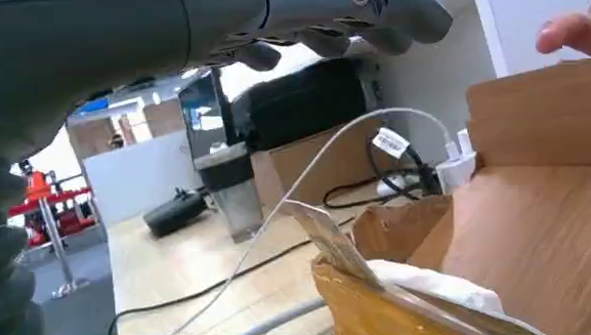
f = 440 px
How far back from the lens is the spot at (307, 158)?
74.2 cm
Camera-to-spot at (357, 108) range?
79.5 cm
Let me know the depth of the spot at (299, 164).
73.6 cm
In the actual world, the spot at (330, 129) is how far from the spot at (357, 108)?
7.3 cm
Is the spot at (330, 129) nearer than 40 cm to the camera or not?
No
